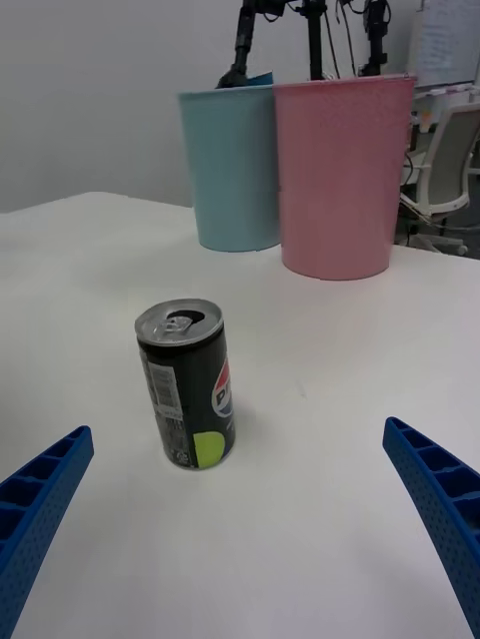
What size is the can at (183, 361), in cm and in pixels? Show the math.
True span ~ 11.5 cm
Opposite edges: (175, 299), (199, 470)
Span in pixels = sqrt((199 - 175)**2 + (470 - 299)**2) = 173 px
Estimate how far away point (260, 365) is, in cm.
36.0
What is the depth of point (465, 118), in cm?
200.4
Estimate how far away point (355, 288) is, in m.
0.480
